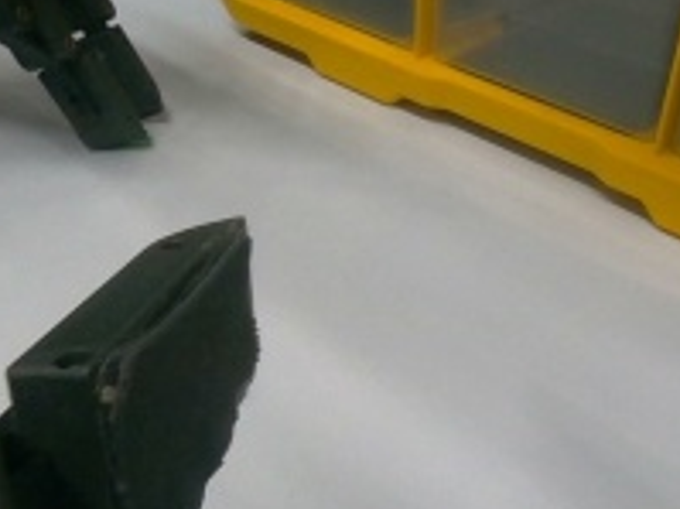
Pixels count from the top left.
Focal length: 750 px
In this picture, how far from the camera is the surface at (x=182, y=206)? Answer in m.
roughly 0.294 m
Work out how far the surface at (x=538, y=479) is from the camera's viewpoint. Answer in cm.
roughly 18.9 cm
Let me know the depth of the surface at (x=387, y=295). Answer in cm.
roughly 24.7 cm
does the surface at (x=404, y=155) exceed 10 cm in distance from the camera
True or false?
true
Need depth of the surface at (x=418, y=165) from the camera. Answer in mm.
roughly 308 mm
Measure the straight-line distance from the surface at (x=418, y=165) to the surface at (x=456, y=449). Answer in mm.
roughly 142 mm
